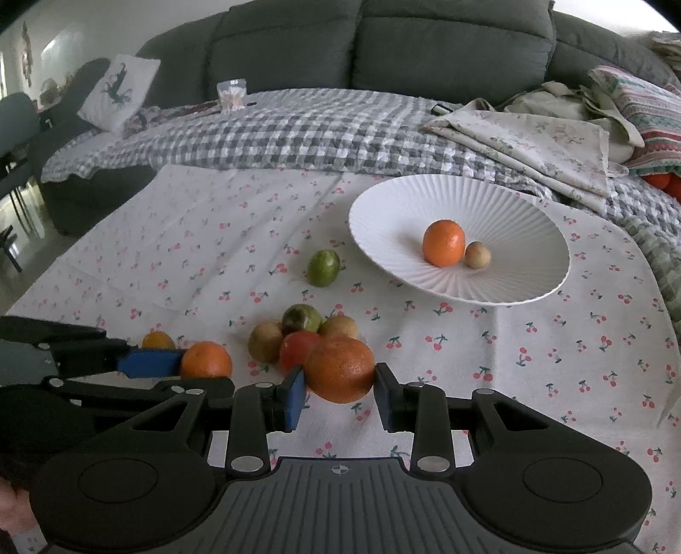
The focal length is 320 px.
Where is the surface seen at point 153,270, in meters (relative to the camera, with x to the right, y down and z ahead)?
(-0.214, -0.028, 0.317)

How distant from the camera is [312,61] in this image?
0.812 meters

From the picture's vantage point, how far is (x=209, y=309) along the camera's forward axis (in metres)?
0.264

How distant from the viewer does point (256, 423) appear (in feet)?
0.239

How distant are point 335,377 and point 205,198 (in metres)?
0.410

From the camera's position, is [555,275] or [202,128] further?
[202,128]

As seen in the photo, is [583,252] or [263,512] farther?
[583,252]

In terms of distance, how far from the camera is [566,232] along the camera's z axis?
0.312 m

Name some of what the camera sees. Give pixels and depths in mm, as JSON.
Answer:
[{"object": "larger orange", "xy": [341, 369], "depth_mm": 128}]

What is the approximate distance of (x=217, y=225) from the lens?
1.229ft

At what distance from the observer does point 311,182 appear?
432mm

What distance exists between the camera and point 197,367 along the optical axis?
0.582 ft

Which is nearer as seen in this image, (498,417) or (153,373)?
(498,417)

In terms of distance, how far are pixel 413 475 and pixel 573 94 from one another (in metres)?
0.868

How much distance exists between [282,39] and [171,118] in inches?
18.01

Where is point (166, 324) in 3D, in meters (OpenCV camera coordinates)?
(-0.157, 0.027, 0.255)

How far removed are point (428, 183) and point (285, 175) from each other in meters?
0.221

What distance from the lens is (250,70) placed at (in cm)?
88.0
